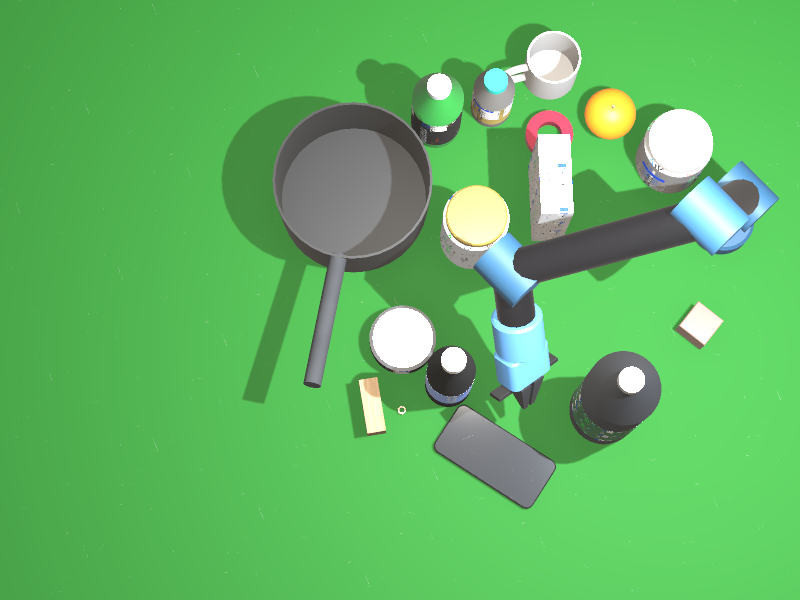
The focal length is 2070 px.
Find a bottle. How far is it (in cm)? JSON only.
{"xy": [437, 109], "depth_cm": 256.5}
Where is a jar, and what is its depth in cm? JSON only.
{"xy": [472, 224], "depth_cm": 254.4}
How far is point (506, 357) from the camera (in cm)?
247.0
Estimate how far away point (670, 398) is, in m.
2.66
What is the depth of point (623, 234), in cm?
229.8
